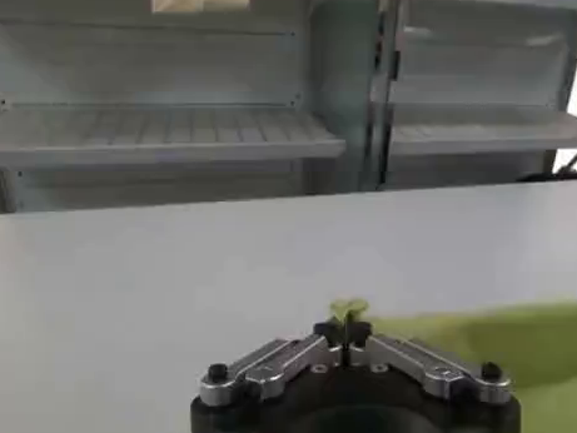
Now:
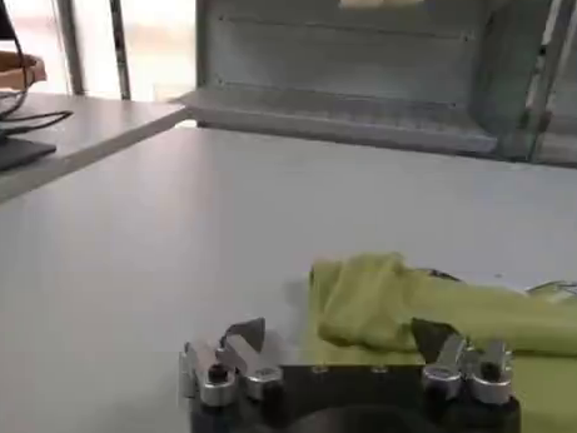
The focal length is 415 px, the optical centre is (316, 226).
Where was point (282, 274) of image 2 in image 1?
out of view
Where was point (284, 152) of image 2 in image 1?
[132, 237]
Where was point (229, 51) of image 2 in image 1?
[7, 64]
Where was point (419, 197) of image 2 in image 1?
[322, 279]
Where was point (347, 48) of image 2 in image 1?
[164, 51]
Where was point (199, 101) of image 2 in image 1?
out of view
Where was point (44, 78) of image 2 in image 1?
out of view
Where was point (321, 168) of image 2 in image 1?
[189, 258]
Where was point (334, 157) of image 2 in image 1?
[199, 230]
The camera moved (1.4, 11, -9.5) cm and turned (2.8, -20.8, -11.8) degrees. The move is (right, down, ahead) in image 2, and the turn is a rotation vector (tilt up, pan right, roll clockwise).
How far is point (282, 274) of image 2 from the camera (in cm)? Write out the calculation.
Match in image 1: out of view, so can't triangulate
Depth by eye ≈ 28.6 cm
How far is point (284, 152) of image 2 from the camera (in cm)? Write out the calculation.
Match in image 1: (132, 237)
Lens distortion: small
With the camera's turn undone = (132, 237) rotated by (-2.8, 20.8, 11.8) degrees = (292, 236)
Parallax in y = 236 - 152 = 84 px
Pixels from centre = 236 - 226 = 10 px
Depth = (focal length · move down - pixels from centre · move ahead) / parallax = (415 · 11 - 10 · (-9.5)) / 84 = (4565 - (-95)) / 84 = 4660 / 84 = 55.5 cm
